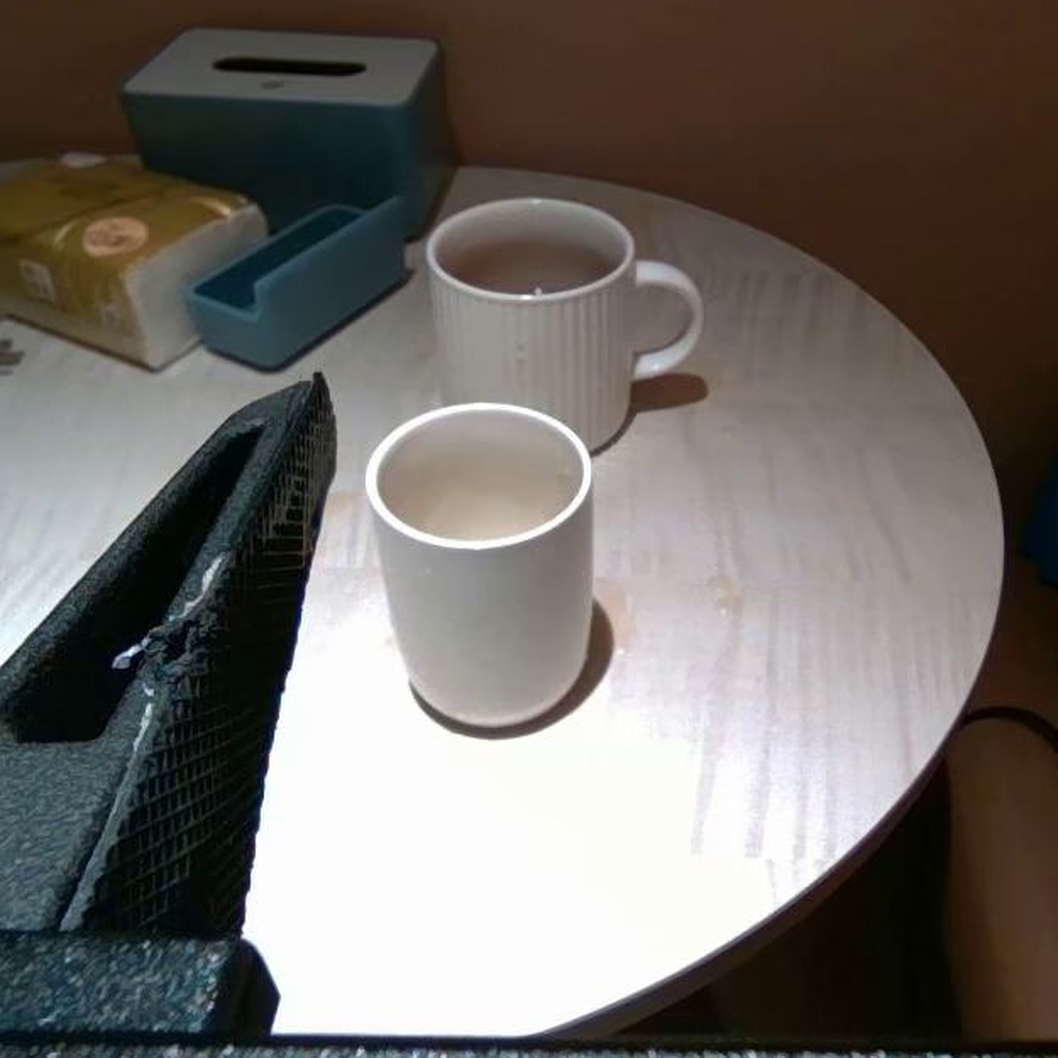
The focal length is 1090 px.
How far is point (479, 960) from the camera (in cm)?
33.7
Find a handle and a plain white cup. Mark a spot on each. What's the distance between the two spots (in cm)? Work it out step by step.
Handle: pixel (657, 275), depth: about 50.9 cm
Plain white cup: pixel (483, 466), depth: about 39.0 cm
Gap across the image: about 10.6 cm
Depth gap = 50.9 - 39.0 = 11.9 cm
Straight-line distance = sqrt(gap across the image^2 + depth gap^2) = sqrt(10.6^2 + 11.9^2) = 15.9 cm
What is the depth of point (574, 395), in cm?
49.3
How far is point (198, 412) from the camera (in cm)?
54.1
